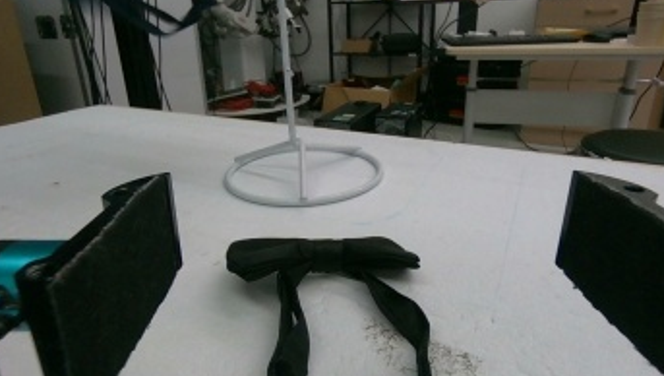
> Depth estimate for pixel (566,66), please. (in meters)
2.165 meters
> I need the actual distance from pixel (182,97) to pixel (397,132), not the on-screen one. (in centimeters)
136.2 centimeters
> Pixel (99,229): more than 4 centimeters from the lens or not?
yes
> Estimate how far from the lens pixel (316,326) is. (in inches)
7.7 inches
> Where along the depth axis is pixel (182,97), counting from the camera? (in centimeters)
244.8 centimeters
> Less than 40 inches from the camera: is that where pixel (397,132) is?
no
